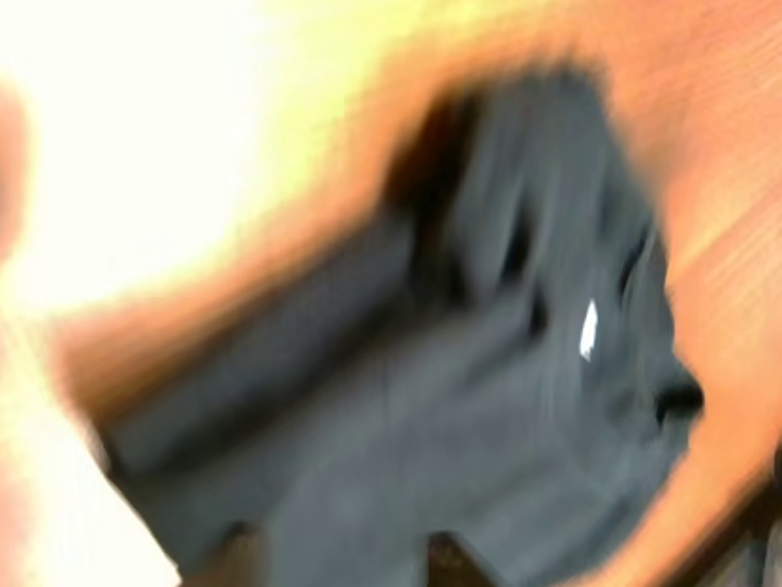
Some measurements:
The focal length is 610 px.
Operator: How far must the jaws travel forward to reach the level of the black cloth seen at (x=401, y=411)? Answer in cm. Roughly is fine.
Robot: about 6 centimetres
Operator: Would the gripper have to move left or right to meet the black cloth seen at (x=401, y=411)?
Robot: right
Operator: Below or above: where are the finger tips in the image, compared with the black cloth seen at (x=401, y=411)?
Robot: below
